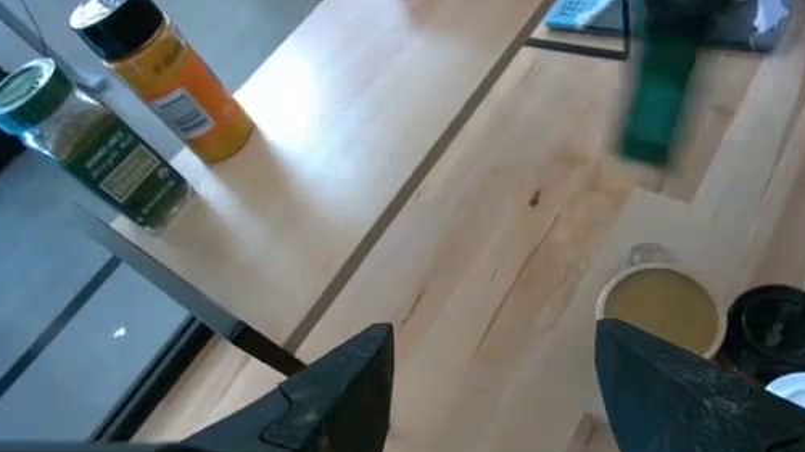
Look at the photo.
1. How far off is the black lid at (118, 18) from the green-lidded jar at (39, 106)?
0.065 meters.
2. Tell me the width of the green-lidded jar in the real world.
0.041 meters.
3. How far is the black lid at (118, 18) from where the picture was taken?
0.288 meters.
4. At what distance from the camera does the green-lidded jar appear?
0.271 meters.
